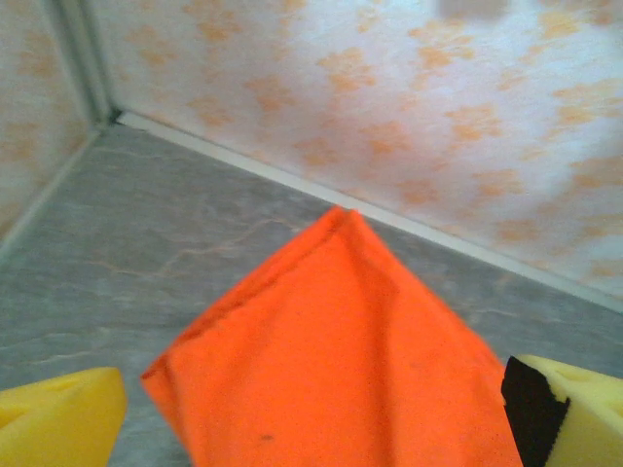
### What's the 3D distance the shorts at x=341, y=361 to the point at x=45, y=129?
427 millimetres

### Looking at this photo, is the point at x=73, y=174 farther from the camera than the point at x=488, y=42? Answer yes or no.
Yes

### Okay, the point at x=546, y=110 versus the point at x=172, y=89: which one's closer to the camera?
The point at x=546, y=110

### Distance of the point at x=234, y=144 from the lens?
512 millimetres

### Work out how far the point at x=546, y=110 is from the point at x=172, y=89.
410 millimetres

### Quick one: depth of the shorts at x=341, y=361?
396 millimetres

